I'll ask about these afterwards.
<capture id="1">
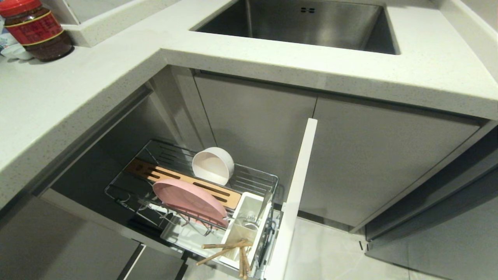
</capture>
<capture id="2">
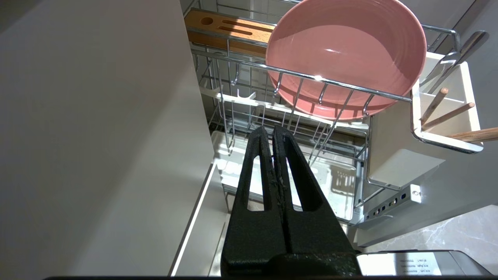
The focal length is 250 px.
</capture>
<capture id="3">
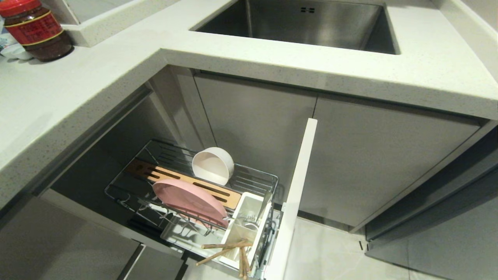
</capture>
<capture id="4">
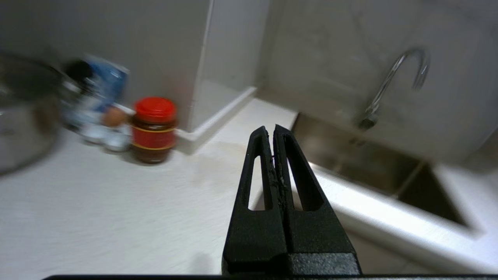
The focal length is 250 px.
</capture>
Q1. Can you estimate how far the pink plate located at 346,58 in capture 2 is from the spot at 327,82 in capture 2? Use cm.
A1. 5.3 cm

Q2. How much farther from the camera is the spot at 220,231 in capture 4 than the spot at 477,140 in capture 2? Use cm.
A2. 11.3 cm

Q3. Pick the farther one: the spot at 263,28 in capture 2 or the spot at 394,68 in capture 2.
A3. The spot at 263,28 in capture 2

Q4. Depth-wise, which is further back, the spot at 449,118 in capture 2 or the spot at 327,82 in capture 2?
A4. The spot at 327,82 in capture 2

